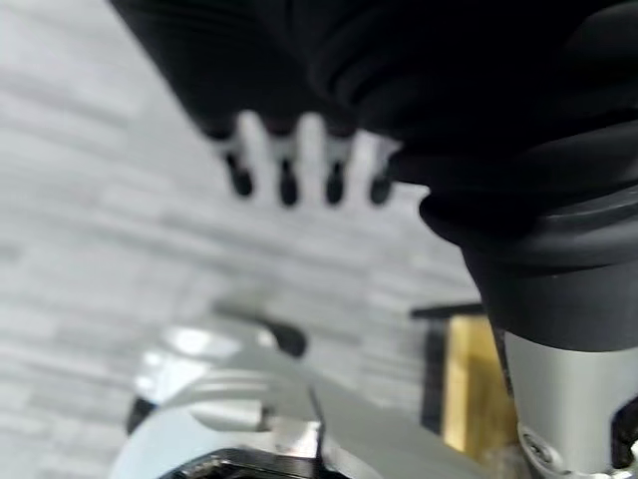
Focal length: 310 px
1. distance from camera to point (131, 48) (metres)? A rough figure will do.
0.64 metres.
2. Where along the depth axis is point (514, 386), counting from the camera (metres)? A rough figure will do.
0.12 metres.
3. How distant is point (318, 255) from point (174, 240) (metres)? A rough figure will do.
0.26 metres.
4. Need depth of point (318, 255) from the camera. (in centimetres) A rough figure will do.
61 centimetres.
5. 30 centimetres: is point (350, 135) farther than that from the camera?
No.
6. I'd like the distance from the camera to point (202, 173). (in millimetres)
602 millimetres.
